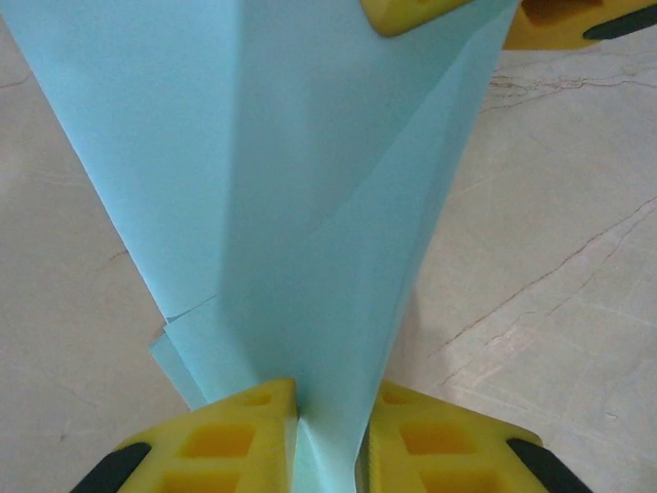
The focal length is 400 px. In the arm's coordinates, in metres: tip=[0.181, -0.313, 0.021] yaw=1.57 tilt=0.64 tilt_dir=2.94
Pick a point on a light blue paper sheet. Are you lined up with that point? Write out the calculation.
Light blue paper sheet: pixel (268, 146)
Where the gripper would land if it went straight down: (326, 400)
Offset right in the picture ≈ -0.015 m
Offset up in the picture ≈ 0.061 m
Picture right, in the arm's axes = (cos(yaw), sin(yaw)) = (cos(1.57), sin(1.57)) = (0.001, 1.000)
Picture up, in the arm's axes = (-sin(yaw), cos(yaw)) = (-1.000, 0.001)
Move = offset right × picture right + offset up × picture up = -0.015 × (0.001, 1.000) + 0.061 × (-1.000, 0.001) = (-0.061, -0.015) m
Target = tip + move = (0.181, -0.313) + (-0.061, -0.015) = (0.120, -0.328) m
Length of the move = √((-0.061)² + (-0.015)²) = 0.063 m
Lined up (within 0.02 m)? 0.063 ≥ 0.02, so no
